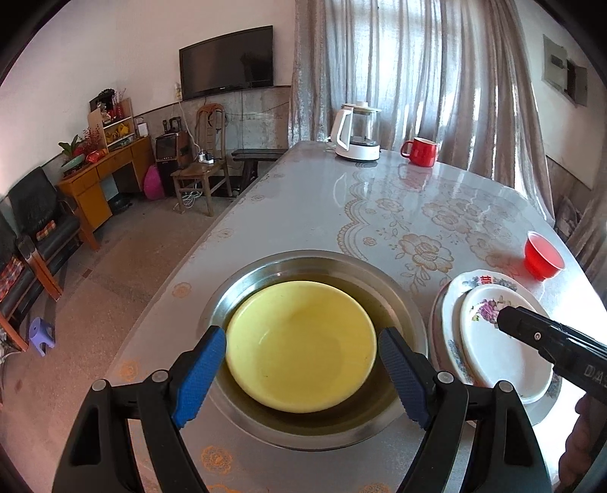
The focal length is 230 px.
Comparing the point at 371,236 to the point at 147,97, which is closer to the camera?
the point at 371,236

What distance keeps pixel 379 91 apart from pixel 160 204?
2.361 meters

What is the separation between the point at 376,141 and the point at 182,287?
650 mm

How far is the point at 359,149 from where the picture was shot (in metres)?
0.583

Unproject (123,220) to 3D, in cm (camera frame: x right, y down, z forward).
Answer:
(-192.4, -47.7, 193.6)

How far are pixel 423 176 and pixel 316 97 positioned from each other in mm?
1435

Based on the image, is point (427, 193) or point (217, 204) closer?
point (427, 193)

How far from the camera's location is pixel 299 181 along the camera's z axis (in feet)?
1.625

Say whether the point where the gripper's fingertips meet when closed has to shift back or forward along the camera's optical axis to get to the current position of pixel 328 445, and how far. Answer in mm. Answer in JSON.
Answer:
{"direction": "back", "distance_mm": 27}

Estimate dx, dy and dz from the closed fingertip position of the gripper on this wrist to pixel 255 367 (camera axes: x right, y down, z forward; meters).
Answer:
(-0.038, 0.050, 0.047)

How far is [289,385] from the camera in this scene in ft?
0.563

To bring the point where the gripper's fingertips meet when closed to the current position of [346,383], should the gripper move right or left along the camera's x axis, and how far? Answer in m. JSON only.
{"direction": "right", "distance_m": 0.034}

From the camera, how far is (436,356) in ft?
0.555

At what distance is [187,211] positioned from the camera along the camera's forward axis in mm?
2002

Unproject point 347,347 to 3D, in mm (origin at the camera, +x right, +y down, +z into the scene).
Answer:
(39, 71, 190)

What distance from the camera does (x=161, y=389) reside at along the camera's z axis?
0.061 metres

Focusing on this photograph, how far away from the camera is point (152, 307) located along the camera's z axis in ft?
0.785

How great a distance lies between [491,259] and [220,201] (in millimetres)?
2185

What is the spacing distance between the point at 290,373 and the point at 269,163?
2058 millimetres

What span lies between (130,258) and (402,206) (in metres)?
1.915

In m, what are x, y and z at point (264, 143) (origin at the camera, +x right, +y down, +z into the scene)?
(-0.349, -1.126, 1.935)

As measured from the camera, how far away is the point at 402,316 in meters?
0.181

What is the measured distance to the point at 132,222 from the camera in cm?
189.9

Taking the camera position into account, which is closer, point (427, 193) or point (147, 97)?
point (427, 193)

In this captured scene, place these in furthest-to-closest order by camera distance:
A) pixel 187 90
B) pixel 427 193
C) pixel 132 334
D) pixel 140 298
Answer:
pixel 187 90, pixel 140 298, pixel 427 193, pixel 132 334

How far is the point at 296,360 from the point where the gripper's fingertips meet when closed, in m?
0.076

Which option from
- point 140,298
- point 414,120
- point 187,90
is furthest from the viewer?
point 187,90
